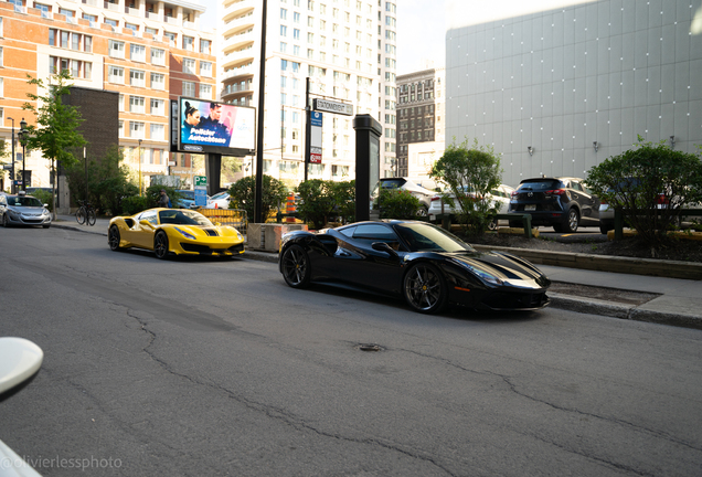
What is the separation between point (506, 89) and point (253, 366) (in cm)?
4845

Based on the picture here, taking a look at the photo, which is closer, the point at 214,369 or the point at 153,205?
the point at 214,369

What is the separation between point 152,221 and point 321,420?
1172 cm

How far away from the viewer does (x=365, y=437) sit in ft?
11.2

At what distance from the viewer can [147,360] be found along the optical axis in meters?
4.95

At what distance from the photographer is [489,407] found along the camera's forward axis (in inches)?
157

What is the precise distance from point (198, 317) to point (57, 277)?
440 centimetres

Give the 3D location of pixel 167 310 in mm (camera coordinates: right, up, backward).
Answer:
(-2388, -940, -7180)

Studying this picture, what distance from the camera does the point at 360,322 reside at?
6.84m

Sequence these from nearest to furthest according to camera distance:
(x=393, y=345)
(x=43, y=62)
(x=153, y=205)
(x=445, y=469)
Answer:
1. (x=445, y=469)
2. (x=393, y=345)
3. (x=153, y=205)
4. (x=43, y=62)

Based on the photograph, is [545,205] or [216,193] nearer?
[545,205]

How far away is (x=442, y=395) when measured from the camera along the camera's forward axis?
4223mm

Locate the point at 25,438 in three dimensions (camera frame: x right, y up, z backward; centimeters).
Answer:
(-192, -118, -327)

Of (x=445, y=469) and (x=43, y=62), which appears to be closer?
(x=445, y=469)

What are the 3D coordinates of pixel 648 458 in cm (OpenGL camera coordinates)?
(174, -129, -323)

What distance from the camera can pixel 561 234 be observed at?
15.3 metres

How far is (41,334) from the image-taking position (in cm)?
578

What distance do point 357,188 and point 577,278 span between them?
5658 millimetres

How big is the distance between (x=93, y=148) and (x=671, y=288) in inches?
2094

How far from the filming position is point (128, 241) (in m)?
14.9

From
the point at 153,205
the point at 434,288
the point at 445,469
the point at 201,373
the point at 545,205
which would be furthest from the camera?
the point at 153,205

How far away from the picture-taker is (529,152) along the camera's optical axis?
47.4 metres

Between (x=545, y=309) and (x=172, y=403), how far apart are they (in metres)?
6.02
